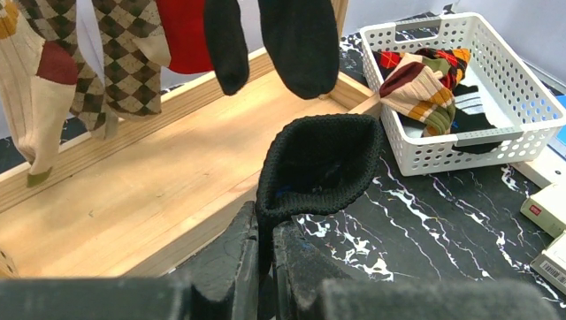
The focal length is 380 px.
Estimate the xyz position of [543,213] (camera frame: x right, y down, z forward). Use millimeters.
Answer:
(327, 67, 484)

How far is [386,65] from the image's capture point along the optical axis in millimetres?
675

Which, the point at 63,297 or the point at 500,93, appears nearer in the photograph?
the point at 63,297

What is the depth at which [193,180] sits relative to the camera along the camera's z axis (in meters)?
0.540

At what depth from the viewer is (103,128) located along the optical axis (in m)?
0.529

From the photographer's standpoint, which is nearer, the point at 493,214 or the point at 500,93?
the point at 493,214

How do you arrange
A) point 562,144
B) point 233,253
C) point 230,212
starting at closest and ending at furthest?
point 233,253
point 230,212
point 562,144

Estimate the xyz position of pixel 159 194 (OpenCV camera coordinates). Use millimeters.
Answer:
(-171, 47, 525)

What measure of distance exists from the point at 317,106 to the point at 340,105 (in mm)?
37

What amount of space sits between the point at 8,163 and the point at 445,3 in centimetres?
94.2

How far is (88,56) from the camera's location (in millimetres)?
597

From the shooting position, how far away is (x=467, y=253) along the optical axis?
47.3 centimetres

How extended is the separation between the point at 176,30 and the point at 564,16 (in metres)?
0.703

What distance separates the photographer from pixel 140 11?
0.415 metres

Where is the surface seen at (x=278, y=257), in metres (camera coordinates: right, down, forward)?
(-0.001, 0.024, 0.093)

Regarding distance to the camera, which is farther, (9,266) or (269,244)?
(9,266)

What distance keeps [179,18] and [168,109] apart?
0.205 metres

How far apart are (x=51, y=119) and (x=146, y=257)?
0.182 m

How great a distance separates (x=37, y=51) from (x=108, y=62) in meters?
0.091

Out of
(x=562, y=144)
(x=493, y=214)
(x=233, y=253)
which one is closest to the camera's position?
(x=233, y=253)

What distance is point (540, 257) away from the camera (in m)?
0.444

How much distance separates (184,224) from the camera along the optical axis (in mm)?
437

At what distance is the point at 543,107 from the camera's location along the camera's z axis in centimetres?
52.6
